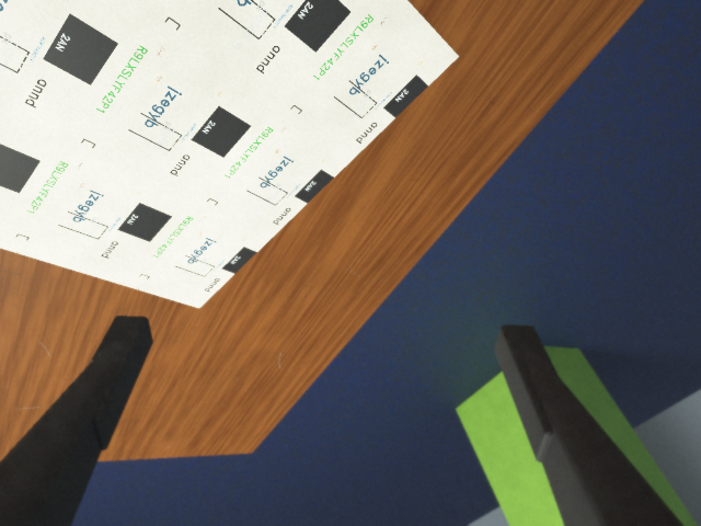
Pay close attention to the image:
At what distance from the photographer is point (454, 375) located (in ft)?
8.37

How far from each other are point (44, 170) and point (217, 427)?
30.5cm

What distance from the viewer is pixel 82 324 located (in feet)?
1.02

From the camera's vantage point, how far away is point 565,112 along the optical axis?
144.8 cm

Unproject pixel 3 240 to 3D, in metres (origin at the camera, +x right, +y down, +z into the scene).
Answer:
(-0.169, -0.011, 0.248)

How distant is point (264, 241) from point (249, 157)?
0.06m

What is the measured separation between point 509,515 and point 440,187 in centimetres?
262.4

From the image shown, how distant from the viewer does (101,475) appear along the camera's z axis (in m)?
2.26

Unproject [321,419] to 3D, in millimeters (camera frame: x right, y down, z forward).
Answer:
(-139, 735, 2489)

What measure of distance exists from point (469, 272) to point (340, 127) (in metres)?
1.70

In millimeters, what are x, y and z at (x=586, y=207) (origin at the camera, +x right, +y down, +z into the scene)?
(786, -185, 1818)

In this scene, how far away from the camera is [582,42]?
26.8cm

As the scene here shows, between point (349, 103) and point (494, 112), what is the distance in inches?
3.28

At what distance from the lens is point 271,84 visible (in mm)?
231

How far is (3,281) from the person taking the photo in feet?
0.88

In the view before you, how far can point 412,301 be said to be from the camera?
6.367ft

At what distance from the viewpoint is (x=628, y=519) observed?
77mm
